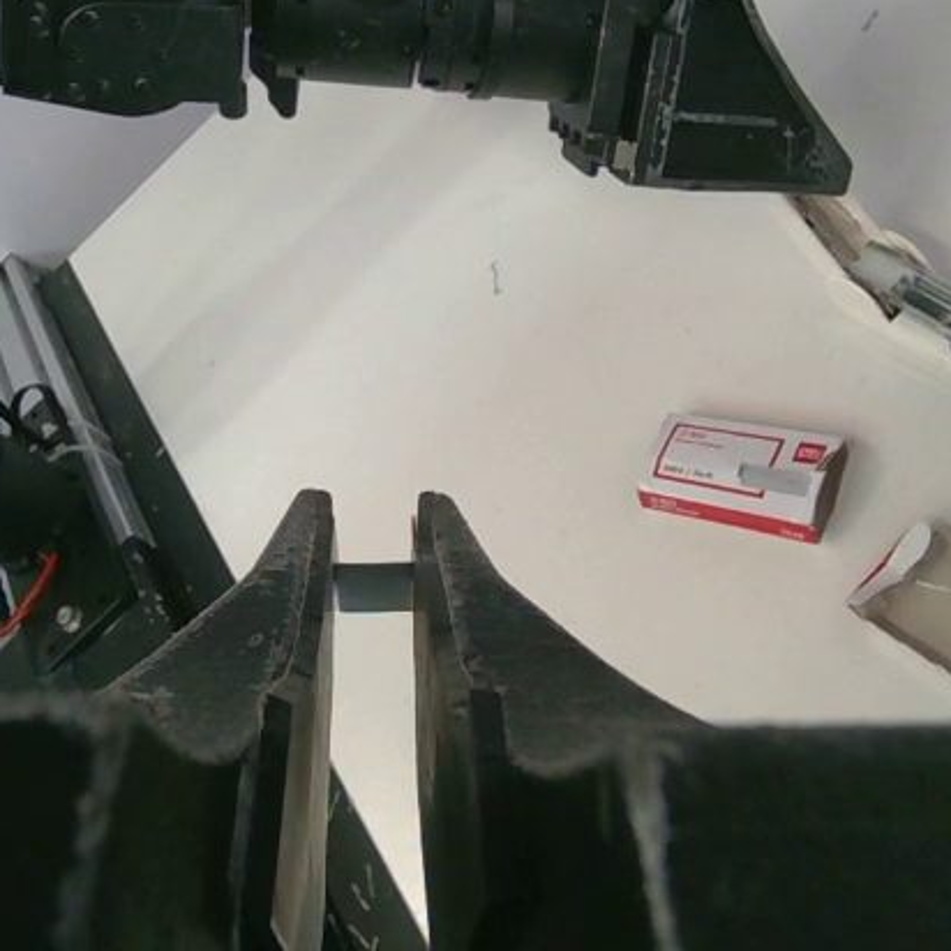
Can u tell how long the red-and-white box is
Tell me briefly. About 0.067 m.
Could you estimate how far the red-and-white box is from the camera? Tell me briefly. Its depth is about 0.356 m.
